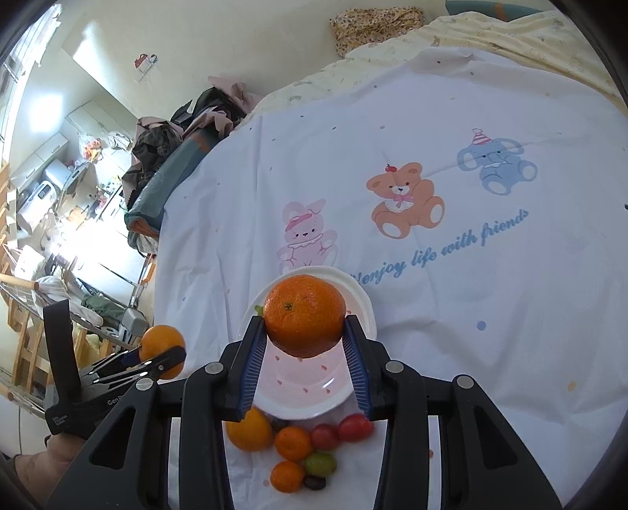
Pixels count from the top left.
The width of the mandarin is 4 centimetres.
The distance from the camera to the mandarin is 10 centimetres.
